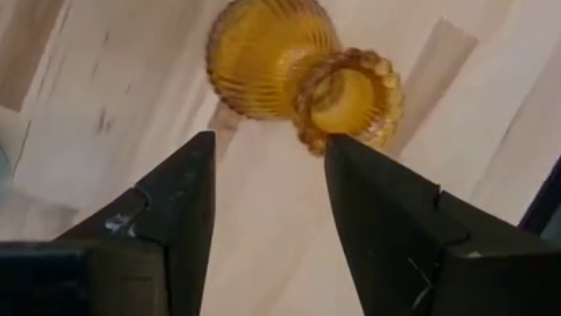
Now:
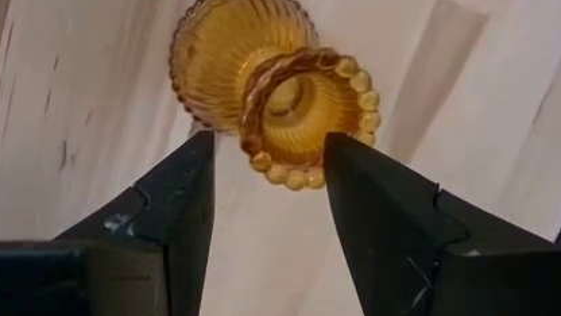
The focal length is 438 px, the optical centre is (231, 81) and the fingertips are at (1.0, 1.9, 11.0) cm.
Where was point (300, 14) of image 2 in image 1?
[325, 19]
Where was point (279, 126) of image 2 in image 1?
[321, 110]
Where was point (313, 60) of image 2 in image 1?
[358, 58]
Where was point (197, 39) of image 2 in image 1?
[236, 31]
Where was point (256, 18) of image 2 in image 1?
[290, 18]
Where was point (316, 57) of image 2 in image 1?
[361, 56]
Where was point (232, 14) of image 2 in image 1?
[270, 12]
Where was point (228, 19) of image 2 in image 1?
[266, 16]
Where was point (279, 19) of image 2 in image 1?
[309, 21]
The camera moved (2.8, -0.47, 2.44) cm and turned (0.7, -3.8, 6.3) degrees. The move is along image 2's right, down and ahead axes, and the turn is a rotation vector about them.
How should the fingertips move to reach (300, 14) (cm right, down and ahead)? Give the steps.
Match in image 1: (325, 19)
Lens distortion: small
Without the rotation = (325, 19) rotated by (-0.7, 3.8, -6.3) degrees = (348, 12)
Parallax in x = 348 - 300 = 48 px
Pixels from centre = 348 - 231 = 117 px
Depth = (focal length · move right - pixels from centre · move ahead) / parallax = (438 · 2.8 - 117 · 2.44) / 48 = (1226.4 - 285.48) / 48 = 940.92 / 48 = 19.6 cm
Right of the camera = (x - centre x) · depth / focal length = (300 - 231) · 19.6 / 438 = 3.1 cm
Down from the camera = (y - centre y) · depth / focal length = (14 - 81) · 19.6 / 438 = -3.0 cm
From the fingertips = (right, down, depth) - fingertips = (3.1, -3.0, 19.6) - (1.0, 1.9, 11.0) = (2.1, -4.9, 8.6) cm
Between the fingers? no
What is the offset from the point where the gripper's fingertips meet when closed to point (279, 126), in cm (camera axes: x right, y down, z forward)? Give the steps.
Match in image 1: (321, 110)
Lens distortion: small
Without the rotation = (321, 110) rotated by (-0.7, 3.8, -6.3) degrees = (355, 104)
Parallax in x = 355 - 279 = 76 px
Pixels from centre = 355 - 231 = 124 px
Depth = (focal length · move right - pixels from centre · move ahead) / parallax = (438 · 2.8 - 124 · 2.44) / 76 = (1226.4 - 302.56) / 76 = 923.84 / 76 = 12.2 cm
Right of the camera = (x - centre x) · depth / focal length = (279 - 231) · 12.2 / 438 = 1.3 cm
Down from the camera = (y - centre y) · depth / focal length = (126 - 81) · 12.2 / 438 = 1.3 cm
From the fingertips = (right, down, depth) - fingertips = (1.3, 1.3, 12.2) - (1.0, 1.9, 11.0) = (0.3, -0.6, 1.2) cm
Between the fingers? maybe
